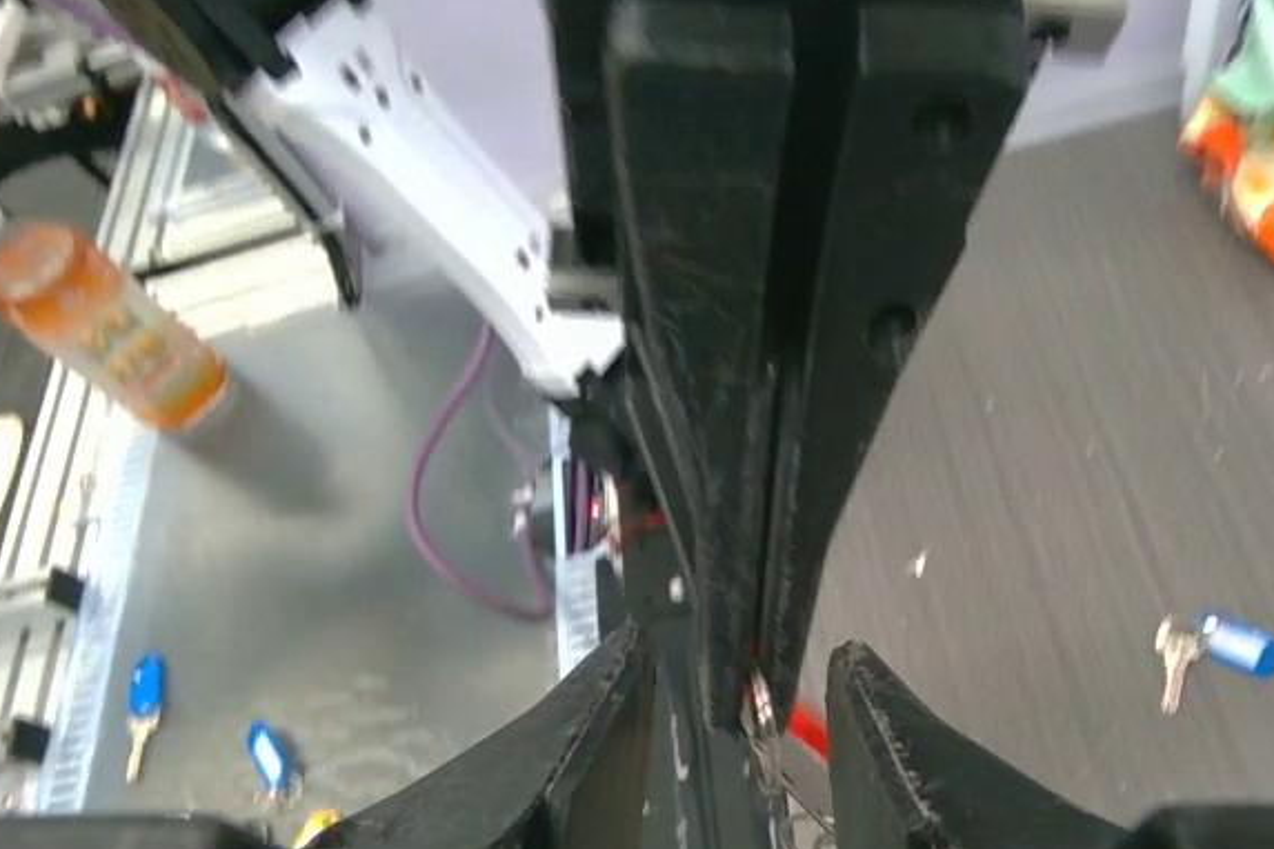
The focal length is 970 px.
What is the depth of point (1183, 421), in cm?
57.9
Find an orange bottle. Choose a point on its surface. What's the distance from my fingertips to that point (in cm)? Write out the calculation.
Where the fingertips would meet: at (735, 653), depth ≈ 14.9 cm
Orange bottle: at (81, 303), depth ≈ 65.0 cm
Ahead = object depth − fingertip depth = 65.0 − 14.9 = 50.1 cm
Right of the fingertips ≈ -45.7 cm
Down from the fingertips ≈ -17.8 cm
Straight-line distance = √(ahead² + right² + down²) = √(50.1² + (-45.7)² + (-17.8)²) = 70.1 cm
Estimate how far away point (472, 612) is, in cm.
62.7
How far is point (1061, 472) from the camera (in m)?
0.581
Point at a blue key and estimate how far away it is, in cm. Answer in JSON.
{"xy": [1226, 643], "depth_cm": 51.0}
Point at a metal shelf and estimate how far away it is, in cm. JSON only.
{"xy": [336, 636], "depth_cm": 64.1}
